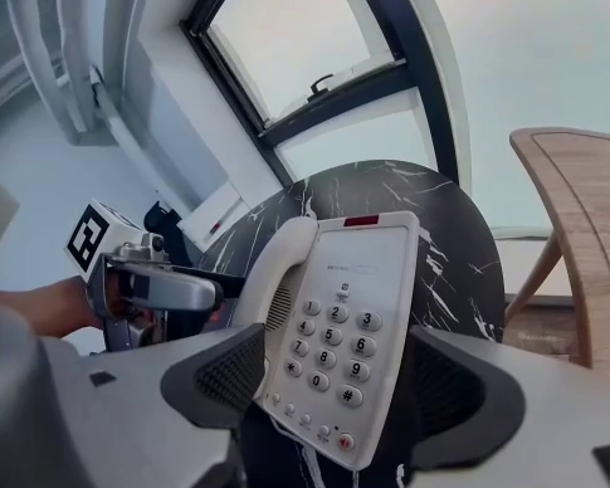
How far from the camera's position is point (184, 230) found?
0.679 metres

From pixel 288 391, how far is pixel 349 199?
0.339 metres

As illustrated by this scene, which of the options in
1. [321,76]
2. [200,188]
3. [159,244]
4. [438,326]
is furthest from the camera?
[200,188]

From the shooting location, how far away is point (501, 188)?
53.5 cm

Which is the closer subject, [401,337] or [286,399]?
[401,337]

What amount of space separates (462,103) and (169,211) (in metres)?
1.888

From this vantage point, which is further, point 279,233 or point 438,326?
point 279,233

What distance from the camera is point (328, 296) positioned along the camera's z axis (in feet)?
0.541

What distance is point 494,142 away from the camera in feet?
1.457

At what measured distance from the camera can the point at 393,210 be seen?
276mm

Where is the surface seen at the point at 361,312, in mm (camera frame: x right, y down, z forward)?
(42, 52, 135)

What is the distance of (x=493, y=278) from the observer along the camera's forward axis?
4.97 inches

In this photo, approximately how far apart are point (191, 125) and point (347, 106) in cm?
76.4

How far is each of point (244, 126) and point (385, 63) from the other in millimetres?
803

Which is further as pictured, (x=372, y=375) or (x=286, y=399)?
(x=286, y=399)

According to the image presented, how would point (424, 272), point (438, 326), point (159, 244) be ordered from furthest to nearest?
point (159, 244)
point (424, 272)
point (438, 326)

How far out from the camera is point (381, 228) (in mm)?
162

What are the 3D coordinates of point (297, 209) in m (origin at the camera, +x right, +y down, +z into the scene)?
(-0.020, -0.089, 0.487)

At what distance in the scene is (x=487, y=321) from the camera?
11.0 cm

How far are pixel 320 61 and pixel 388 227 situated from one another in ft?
2.878

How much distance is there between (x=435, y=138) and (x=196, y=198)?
5.632 feet

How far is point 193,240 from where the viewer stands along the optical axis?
0.711 m

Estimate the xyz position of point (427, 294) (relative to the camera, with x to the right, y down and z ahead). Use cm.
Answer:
(11.9, 5.2, 16.1)
